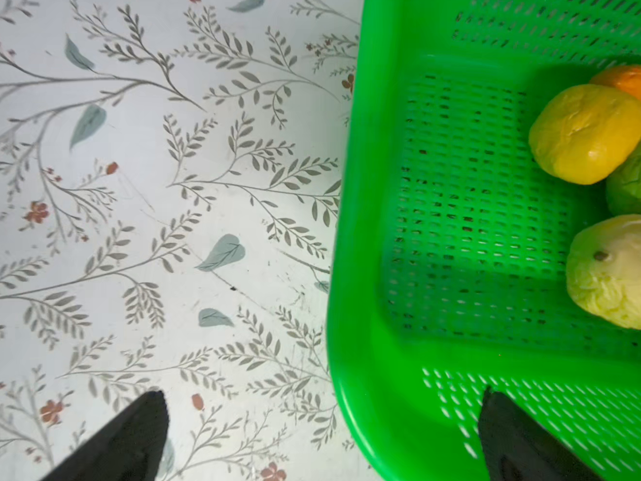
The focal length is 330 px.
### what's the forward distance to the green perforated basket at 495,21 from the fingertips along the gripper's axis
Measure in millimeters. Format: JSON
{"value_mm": 178}

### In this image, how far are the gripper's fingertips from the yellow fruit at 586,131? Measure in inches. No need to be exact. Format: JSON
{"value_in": 8}

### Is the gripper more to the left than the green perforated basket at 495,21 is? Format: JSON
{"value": true}

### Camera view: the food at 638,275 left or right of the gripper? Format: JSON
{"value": "right"}

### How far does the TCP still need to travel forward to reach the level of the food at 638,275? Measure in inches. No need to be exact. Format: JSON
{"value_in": 3}

